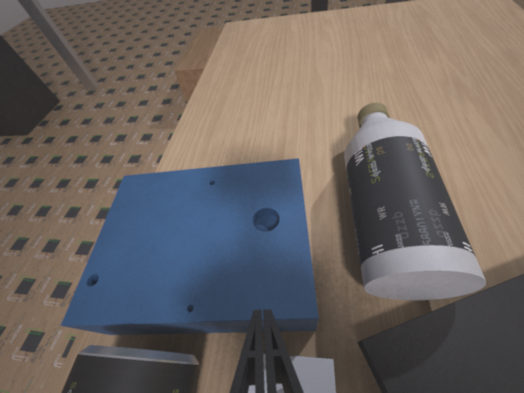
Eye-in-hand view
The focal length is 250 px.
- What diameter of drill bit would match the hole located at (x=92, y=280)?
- 9 mm
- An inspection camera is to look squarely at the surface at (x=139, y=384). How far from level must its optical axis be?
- 58 degrees
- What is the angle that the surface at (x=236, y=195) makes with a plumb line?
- 90 degrees
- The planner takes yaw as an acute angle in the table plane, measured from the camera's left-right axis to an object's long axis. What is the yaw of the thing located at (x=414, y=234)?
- 85 degrees
